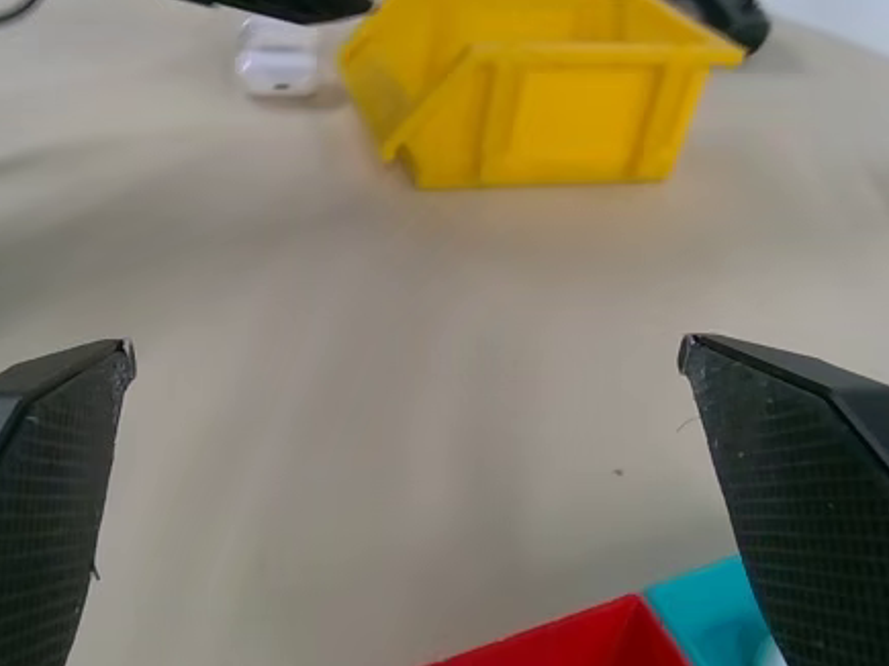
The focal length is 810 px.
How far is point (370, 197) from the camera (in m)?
0.401
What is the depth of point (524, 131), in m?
0.399
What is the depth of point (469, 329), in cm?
32.3
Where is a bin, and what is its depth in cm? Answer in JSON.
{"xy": [485, 78], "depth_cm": 37.5}
